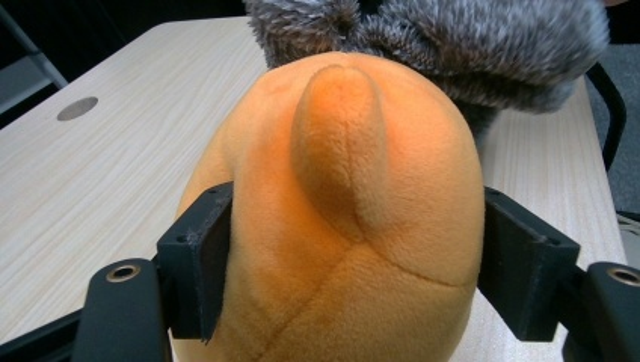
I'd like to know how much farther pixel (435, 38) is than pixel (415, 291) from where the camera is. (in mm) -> 62 millimetres
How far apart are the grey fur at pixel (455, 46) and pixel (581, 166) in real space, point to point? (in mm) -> 138 millimetres
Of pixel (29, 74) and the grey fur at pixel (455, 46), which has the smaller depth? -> the grey fur at pixel (455, 46)
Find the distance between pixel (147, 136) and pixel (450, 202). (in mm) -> 323 millimetres
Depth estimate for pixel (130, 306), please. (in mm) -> 54 millimetres
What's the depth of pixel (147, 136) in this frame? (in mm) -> 320 millimetres
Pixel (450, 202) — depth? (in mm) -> 68 millimetres
